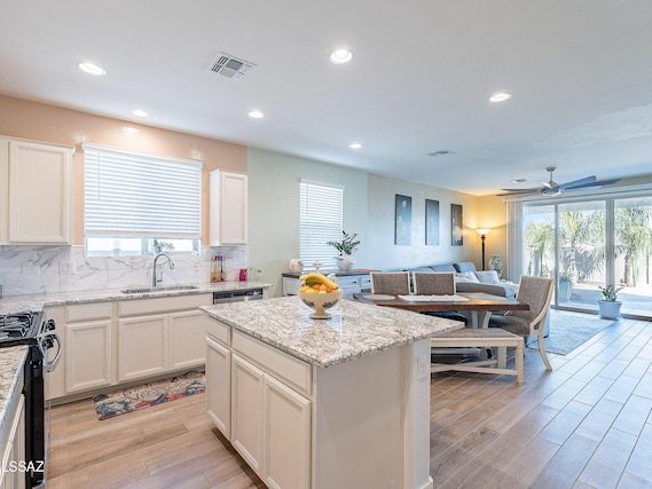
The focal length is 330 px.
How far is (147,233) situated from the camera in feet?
11.7

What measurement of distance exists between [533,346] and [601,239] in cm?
381

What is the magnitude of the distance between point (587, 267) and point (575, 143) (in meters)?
3.87

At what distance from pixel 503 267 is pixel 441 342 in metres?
5.83

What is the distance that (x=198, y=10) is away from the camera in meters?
1.85

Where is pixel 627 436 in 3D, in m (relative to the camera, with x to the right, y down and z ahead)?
(2.16, 1.39, 2.46)

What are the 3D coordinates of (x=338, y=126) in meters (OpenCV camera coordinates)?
(0.13, -1.34, 3.72)

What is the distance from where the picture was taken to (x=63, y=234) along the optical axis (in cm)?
289

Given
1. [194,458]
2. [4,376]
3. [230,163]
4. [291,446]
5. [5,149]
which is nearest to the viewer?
[4,376]

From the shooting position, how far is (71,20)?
6.21ft

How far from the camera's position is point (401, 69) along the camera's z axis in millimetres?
2522

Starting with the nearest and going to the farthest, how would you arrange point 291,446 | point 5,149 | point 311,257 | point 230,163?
1. point 291,446
2. point 5,149
3. point 230,163
4. point 311,257

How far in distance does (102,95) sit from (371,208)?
440 cm

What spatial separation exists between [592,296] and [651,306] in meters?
0.83

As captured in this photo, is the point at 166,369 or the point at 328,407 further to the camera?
the point at 166,369

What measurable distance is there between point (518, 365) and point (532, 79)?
263cm

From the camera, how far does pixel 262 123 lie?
3.56 metres

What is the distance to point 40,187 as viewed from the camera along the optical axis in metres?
2.78

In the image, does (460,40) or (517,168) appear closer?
(460,40)

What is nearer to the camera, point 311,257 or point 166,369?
point 166,369

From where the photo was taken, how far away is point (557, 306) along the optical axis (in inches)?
288

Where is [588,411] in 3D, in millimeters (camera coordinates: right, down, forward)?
(2164, 1386, 2818)

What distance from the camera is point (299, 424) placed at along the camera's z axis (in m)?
1.47
